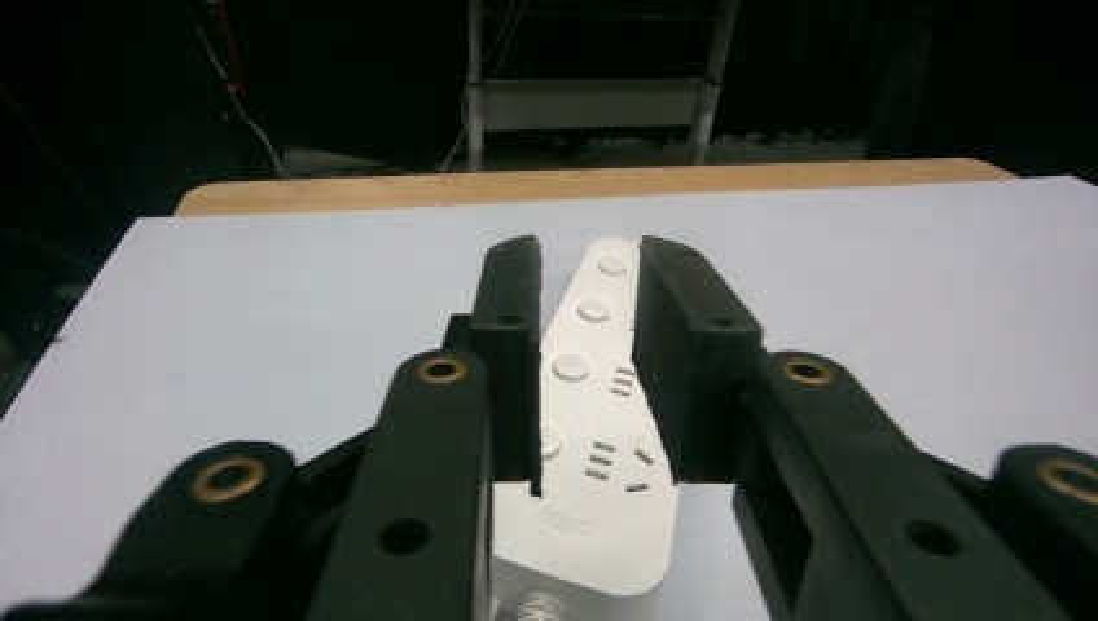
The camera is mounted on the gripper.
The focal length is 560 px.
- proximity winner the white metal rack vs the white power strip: white power strip
